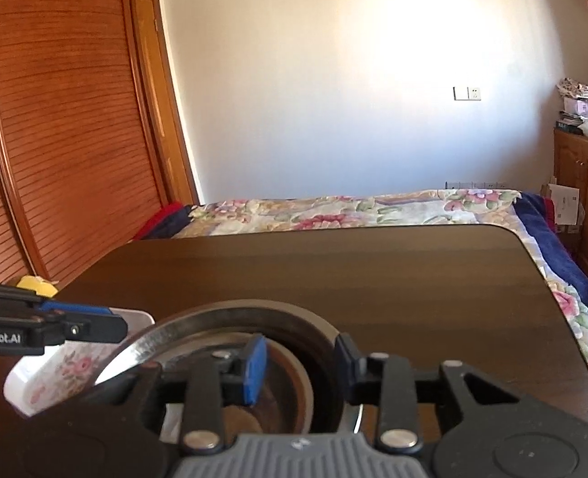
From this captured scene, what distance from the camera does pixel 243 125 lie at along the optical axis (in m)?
2.24

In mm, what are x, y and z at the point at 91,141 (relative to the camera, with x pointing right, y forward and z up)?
(-741, 1039, 368)

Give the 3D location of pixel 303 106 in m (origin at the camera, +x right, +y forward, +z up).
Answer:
(0.056, 2.067, 0.858)

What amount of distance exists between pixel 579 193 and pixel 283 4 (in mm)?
2117

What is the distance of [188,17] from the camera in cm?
199.3

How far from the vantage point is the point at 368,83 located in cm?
188.7

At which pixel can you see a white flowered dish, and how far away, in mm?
(60, 368), 256 mm

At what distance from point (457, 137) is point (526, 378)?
2.00 meters

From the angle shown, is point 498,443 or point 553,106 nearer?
point 498,443

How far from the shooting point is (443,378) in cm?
8.0

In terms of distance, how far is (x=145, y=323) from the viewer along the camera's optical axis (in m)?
0.28

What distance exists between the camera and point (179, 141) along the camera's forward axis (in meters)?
2.34

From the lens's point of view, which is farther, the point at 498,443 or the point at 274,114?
the point at 274,114

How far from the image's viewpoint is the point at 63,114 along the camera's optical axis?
2.956ft

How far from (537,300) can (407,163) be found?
1900 millimetres

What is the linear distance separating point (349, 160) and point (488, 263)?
187.6 centimetres

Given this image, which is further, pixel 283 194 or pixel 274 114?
pixel 283 194

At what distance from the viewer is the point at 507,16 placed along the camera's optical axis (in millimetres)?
1396
